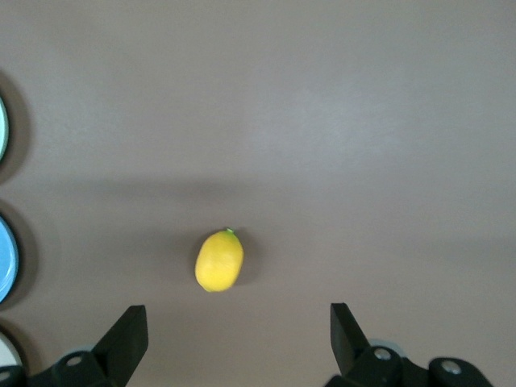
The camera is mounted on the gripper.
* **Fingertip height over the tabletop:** 0.304 m
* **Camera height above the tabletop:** 0.458 m
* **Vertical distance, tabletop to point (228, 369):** 0.000 m
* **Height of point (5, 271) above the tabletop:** 0.018 m
